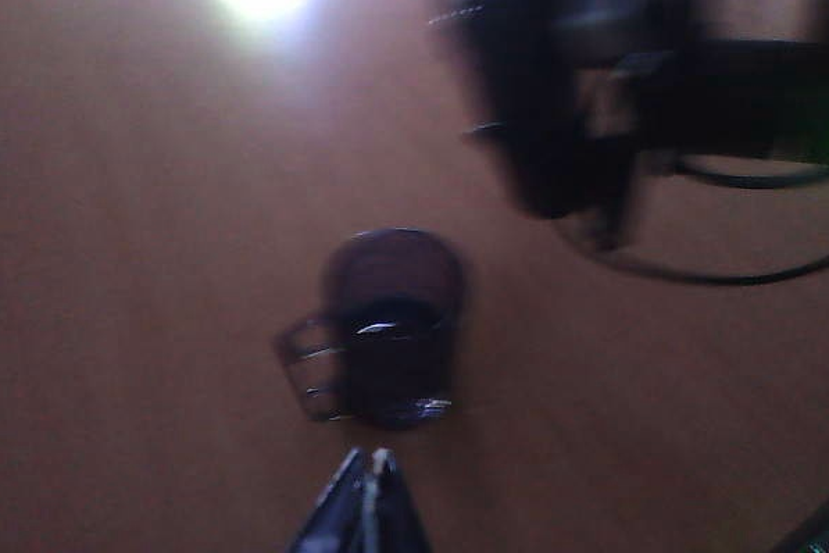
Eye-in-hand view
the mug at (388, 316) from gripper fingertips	0.134 m.
